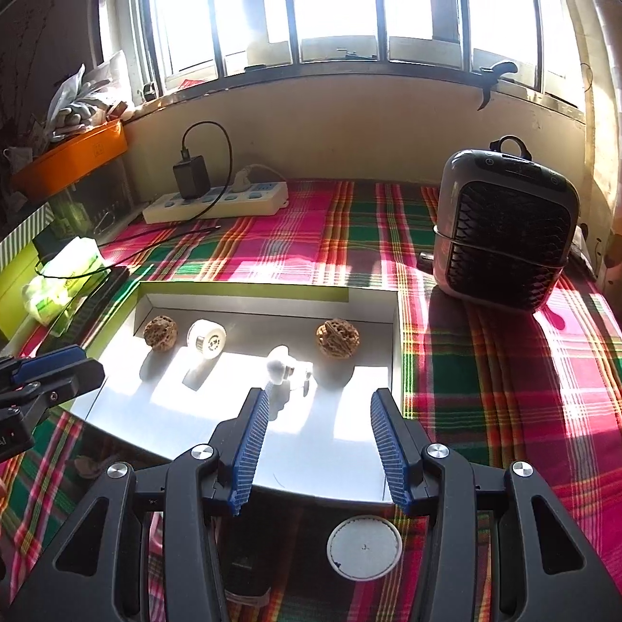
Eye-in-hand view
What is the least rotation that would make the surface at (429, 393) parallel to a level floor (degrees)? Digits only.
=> 0
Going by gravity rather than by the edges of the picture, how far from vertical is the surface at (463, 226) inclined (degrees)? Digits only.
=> 5
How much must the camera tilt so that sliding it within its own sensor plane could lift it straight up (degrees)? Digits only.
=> 44
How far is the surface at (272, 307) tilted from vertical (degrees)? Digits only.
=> 6
